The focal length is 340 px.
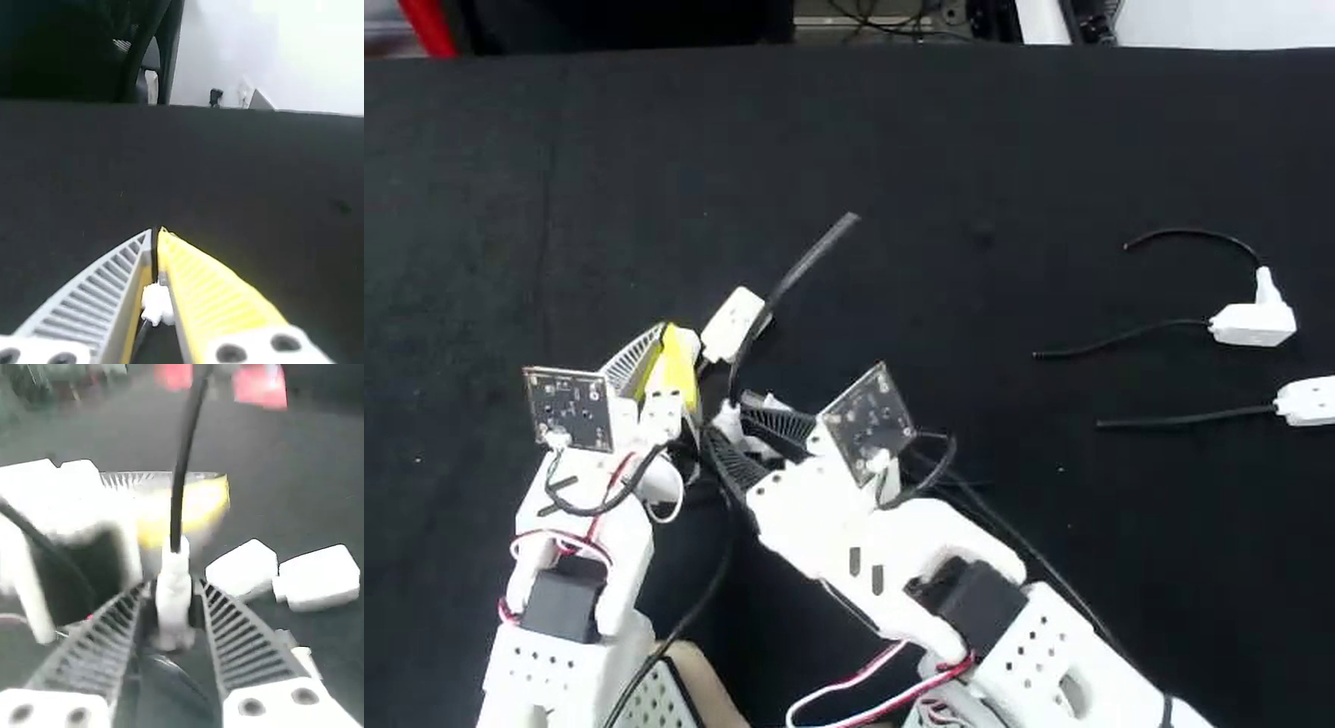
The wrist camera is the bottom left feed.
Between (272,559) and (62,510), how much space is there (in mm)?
182

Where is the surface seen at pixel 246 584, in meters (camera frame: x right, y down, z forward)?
(0.046, 0.028, 0.248)

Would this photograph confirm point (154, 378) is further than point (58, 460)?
Yes

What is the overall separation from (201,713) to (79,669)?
152mm

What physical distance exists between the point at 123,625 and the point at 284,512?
9.95 inches

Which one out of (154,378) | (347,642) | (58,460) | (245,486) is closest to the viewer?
(347,642)

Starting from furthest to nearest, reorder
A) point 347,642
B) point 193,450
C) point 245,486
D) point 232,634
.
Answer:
1. point 193,450
2. point 245,486
3. point 347,642
4. point 232,634

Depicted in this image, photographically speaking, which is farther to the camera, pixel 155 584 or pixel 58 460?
pixel 58 460

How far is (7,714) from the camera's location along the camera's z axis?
73 millimetres

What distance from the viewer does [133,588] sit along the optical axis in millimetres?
123

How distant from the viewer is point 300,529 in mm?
300

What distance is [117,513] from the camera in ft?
0.367

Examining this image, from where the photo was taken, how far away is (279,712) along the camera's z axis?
2.82 inches

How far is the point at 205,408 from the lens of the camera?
522 mm

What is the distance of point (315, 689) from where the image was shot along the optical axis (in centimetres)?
7.6

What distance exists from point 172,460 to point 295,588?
260mm

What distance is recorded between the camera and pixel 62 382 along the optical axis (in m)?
2.110

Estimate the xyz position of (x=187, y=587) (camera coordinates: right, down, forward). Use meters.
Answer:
(0.002, 0.014, 0.116)

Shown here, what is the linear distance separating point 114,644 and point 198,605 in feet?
0.113

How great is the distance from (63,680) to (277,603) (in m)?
0.198

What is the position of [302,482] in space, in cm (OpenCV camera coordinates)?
(12.3, -6.5, 34.5)

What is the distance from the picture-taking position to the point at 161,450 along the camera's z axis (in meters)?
0.464

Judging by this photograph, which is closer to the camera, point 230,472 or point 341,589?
point 341,589
